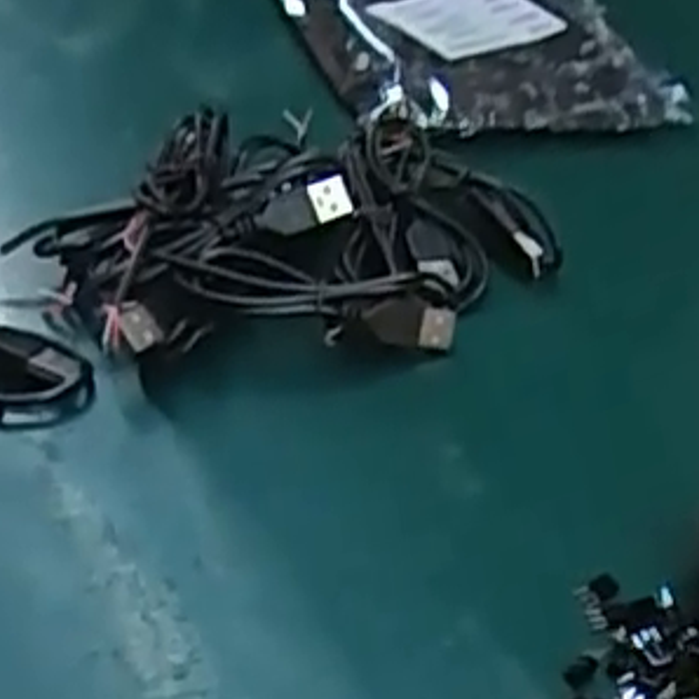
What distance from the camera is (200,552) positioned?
0.341 metres

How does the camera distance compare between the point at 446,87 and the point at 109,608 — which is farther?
the point at 446,87

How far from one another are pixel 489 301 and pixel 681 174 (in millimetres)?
128

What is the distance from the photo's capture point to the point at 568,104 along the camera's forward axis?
530 mm

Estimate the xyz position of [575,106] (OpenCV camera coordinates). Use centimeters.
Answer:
(9.0, -9.5, 53.1)

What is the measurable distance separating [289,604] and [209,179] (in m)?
0.157

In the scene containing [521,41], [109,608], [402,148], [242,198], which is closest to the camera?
[109,608]

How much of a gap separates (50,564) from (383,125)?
0.729 feet

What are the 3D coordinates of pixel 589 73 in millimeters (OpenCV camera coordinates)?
(97, -110, 542)

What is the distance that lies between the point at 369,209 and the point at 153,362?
0.319ft

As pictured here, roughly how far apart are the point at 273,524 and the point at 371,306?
8.4cm

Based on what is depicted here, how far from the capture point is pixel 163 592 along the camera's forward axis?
330 mm

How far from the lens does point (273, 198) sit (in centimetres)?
42.3

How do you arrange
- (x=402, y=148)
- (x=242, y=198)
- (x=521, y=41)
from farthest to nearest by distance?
1. (x=521, y=41)
2. (x=402, y=148)
3. (x=242, y=198)

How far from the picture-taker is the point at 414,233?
45.6 cm

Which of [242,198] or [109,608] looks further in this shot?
[242,198]

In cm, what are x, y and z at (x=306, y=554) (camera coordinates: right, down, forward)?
(-1.1, 5.4, 34.1)

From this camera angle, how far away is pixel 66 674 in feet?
1.012

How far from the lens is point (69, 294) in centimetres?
40.9

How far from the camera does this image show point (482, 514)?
368 millimetres

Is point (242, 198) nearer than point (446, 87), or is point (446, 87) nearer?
point (242, 198)

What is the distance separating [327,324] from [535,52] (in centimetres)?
20.1

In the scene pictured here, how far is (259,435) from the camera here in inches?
15.14
